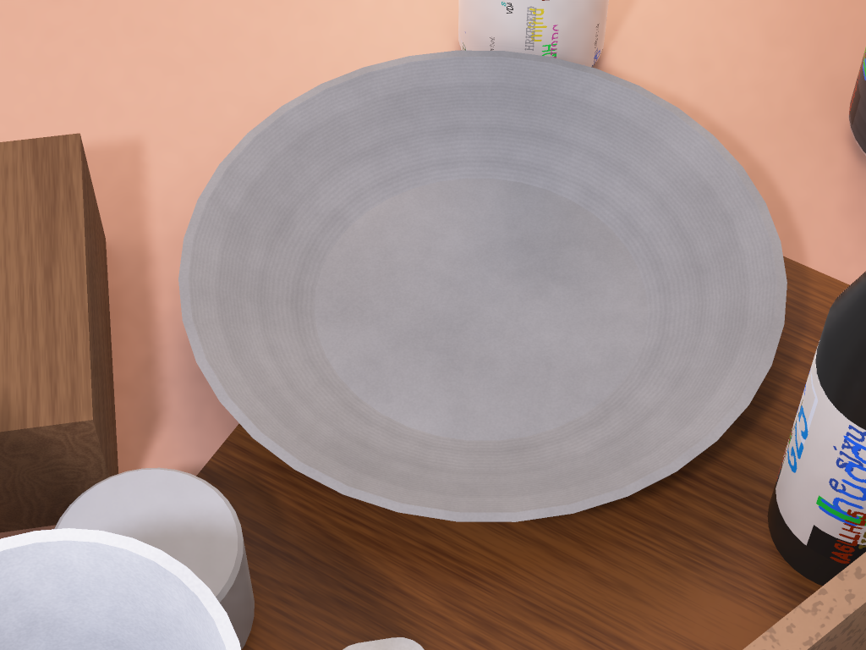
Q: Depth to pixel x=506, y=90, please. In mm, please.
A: Around 566 millimetres.
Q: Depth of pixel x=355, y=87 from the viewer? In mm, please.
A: Close to 561 millimetres.
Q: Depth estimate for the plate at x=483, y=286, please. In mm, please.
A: 533 millimetres, roughly.
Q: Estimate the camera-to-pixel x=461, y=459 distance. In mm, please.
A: Around 488 millimetres.
